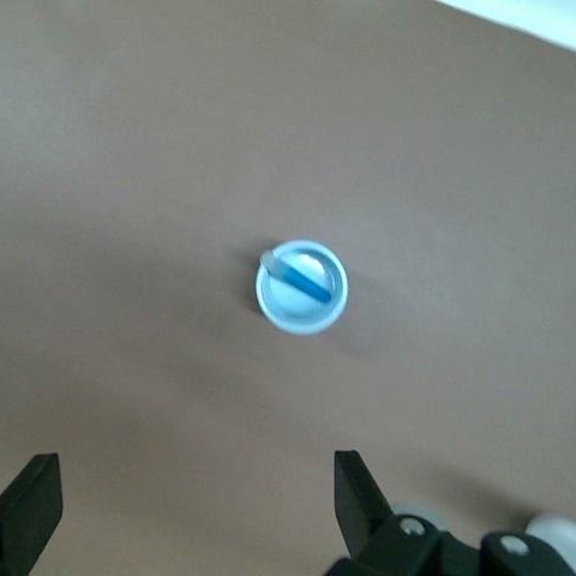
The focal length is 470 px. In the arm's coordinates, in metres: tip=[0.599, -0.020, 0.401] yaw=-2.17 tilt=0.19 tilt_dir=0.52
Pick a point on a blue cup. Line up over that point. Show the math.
Blue cup: at (283, 316)
Spot straight below the gripper: (273, 327)
Gap right in the picture ≈ 0.015 m
Gap up in the picture ≈ 0.017 m
Picture right, in the arm's axes = (cos(yaw), sin(yaw)) = (cos(-2.17), sin(-2.17)) = (-0.564, -0.826)
Picture up, in the arm's axes = (-sin(yaw), cos(yaw)) = (0.826, -0.564)
Move = gap right * picture right + gap up * picture up = 0.015 * (-0.564, -0.826) + 0.017 * (0.826, -0.564) = (0.006, -0.022) m
Target = tip + move = (0.599, -0.020) + (0.006, -0.022) = (0.605, -0.042) m
Distance to move = sqrt(0.006^2 + (-0.022)^2) = 0.023 m
Lined up to begin with (within 0.02 m)? 0.023 >= 0.02, so no
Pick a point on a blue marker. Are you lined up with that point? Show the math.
Blue marker: at (301, 280)
Spot straight below the gripper: (273, 327)
Gap right in the picture ≈ 0.035 m
Gap up in the picture ≈ 0.058 m
Picture right, in the arm's axes = (cos(yaw), sin(yaw)) = (cos(-2.17), sin(-2.17)) = (-0.564, -0.826)
Picture up, in the arm's axes = (-sin(yaw), cos(yaw)) = (0.826, -0.564)
Move = gap right * picture right + gap up * picture up = 0.035 * (-0.564, -0.826) + 0.058 * (0.826, -0.564) = (0.028, -0.062) m
Target = tip + move = (0.599, -0.020) + (0.028, -0.062) = (0.627, -0.082) m
Distance to move = sqrt(0.028^2 + (-0.062)^2) = 0.068 m
Lined up (within 0.02 m)? 0.068 >= 0.02, so no
